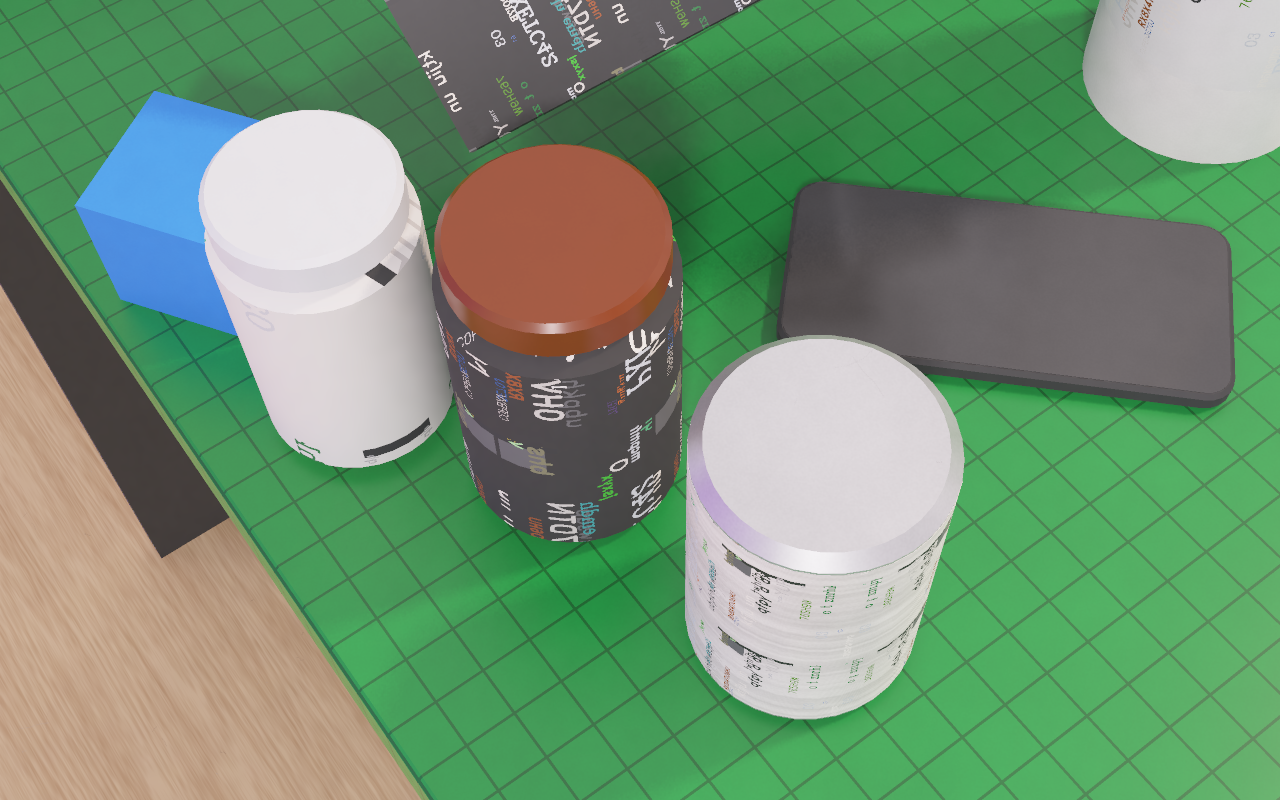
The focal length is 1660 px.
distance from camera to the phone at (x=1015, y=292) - 58.9 cm
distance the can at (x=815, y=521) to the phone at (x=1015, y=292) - 19.7 cm
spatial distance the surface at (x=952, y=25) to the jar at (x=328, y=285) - 31.3 cm
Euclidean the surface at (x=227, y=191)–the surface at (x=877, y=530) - 21.1 cm
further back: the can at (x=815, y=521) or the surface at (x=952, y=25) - the surface at (x=952, y=25)
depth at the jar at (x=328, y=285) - 47.6 cm
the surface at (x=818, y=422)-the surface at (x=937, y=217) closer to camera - the surface at (x=818, y=422)
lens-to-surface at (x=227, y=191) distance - 48.1 cm
